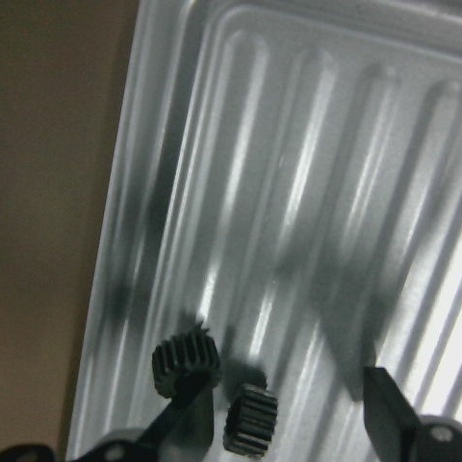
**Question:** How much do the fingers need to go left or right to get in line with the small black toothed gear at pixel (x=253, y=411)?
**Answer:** 0.011 metres to the left or so.

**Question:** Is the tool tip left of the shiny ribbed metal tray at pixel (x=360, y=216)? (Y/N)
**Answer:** Y

